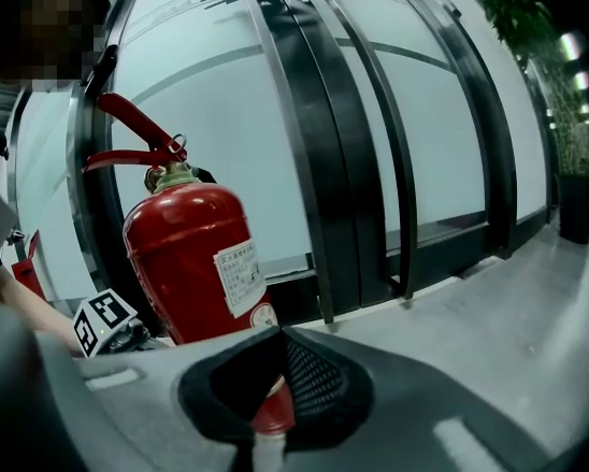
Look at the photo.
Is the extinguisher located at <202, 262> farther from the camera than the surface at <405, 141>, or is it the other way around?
surface at <405, 141>
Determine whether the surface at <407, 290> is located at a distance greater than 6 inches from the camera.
yes
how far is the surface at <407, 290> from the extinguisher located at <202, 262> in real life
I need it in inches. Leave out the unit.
19.7
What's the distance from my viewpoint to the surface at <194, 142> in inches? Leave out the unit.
14.2
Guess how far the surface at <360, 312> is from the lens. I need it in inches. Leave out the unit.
18.2
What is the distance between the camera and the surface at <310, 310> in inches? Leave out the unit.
18.2
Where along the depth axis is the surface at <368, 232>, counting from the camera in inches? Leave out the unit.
17.1
